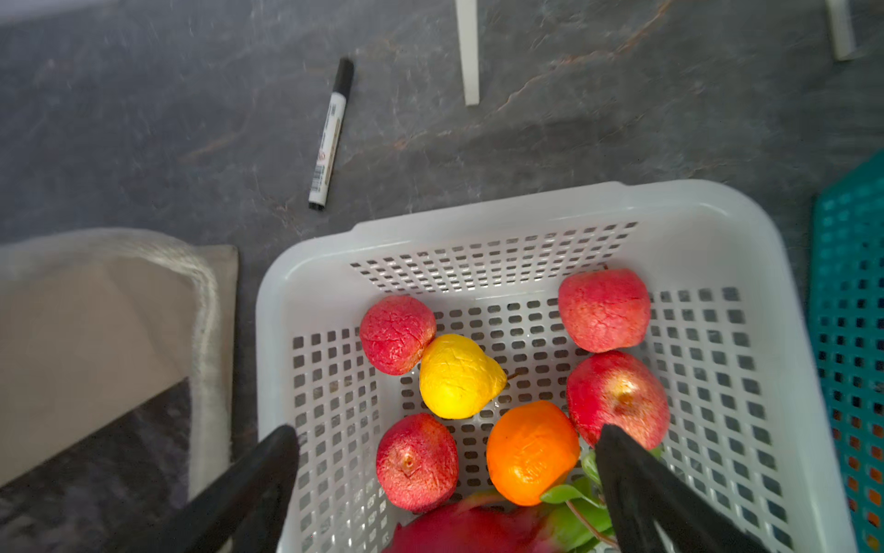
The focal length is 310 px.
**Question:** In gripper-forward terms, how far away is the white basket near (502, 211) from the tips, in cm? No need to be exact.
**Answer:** Roughly 9 centimeters ahead of the tips.

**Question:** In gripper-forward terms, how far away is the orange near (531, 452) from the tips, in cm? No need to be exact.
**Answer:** Roughly 6 centimeters ahead of the tips.

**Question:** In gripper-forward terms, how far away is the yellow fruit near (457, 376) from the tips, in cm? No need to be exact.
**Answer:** Roughly 9 centimeters ahead of the tips.

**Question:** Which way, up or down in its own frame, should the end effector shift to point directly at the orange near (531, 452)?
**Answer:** In the tool frame, pointing straight at the orange near (531, 452) requires the gripper to move down.

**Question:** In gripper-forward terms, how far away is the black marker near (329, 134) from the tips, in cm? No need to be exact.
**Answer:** Roughly 24 centimeters ahead of the tips.

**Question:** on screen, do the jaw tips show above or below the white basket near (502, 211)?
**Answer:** In the 2D image, the jaw tips are below the white basket near (502, 211).

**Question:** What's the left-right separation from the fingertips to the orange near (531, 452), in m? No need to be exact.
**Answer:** Should be 0.05 meters to the right.

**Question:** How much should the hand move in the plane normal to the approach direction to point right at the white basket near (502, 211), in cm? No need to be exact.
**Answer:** The sideways and vertical offset from the gripper's axis to the white basket near (502, 211) is 3 centimeters to the right and 4 centimeters up.

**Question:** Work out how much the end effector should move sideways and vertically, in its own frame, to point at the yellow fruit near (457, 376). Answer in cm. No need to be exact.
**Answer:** It's 1 centimeter to the right and 6 centimeters down in the gripper's frame.

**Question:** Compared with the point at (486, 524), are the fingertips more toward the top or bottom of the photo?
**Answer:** The fingertips are closer to the top edge than the point at (486, 524).

